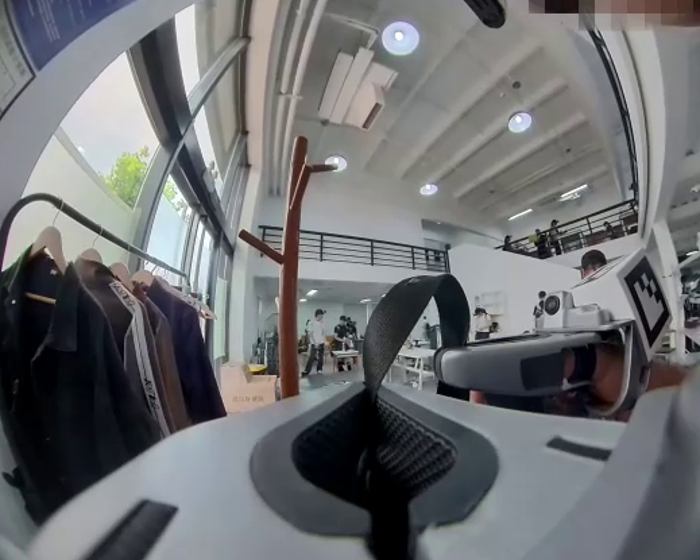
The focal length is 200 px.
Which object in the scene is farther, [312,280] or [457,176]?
[457,176]

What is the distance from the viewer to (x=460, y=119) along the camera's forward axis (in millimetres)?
3806

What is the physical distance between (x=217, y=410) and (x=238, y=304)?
122.15 inches

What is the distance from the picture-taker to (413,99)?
3465 millimetres

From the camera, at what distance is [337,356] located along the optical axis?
4772 millimetres

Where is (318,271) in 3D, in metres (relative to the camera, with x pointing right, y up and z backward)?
(-0.780, 0.206, -5.090)

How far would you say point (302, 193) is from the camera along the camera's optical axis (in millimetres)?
371

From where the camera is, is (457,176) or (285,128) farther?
(457,176)

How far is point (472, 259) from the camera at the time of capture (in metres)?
5.704

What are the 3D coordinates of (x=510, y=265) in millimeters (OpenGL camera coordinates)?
(4289, 429, -4564)

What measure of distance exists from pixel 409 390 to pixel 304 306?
5658 millimetres

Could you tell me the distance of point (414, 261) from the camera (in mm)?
6048

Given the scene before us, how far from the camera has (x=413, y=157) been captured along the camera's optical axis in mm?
5016

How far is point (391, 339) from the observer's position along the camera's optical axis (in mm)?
100

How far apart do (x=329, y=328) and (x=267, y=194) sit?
13.137ft

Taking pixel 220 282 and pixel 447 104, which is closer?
pixel 220 282

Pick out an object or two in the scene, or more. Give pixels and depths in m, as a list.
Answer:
- pole [287, 267]: 0.362 m
- strap [399, 336]: 0.100 m

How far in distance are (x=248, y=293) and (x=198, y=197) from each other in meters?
2.309
